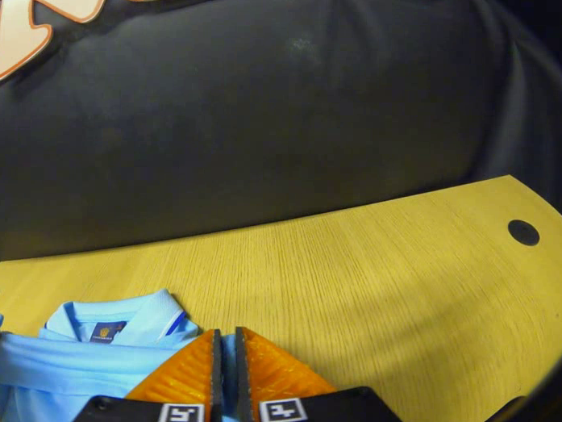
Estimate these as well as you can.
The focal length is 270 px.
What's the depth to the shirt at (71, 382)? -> 0.109 metres
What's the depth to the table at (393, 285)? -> 0.216 metres
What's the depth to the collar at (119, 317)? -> 0.208 metres
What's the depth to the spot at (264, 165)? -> 0.282 metres
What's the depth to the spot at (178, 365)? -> 0.087 metres
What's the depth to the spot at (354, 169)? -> 0.305 metres
